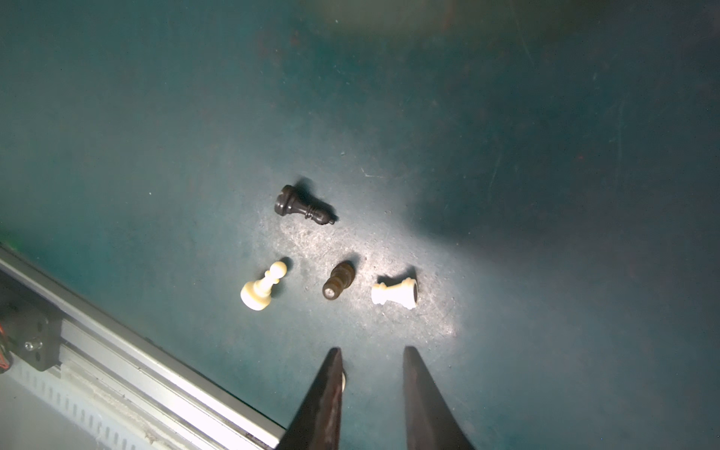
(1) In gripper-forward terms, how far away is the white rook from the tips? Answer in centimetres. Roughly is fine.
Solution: 6 centimetres
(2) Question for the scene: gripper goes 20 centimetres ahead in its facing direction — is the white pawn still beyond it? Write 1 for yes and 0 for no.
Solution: 0
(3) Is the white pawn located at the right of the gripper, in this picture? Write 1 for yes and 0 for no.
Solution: 0
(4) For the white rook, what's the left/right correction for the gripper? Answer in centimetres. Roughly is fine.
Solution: right 2 centimetres
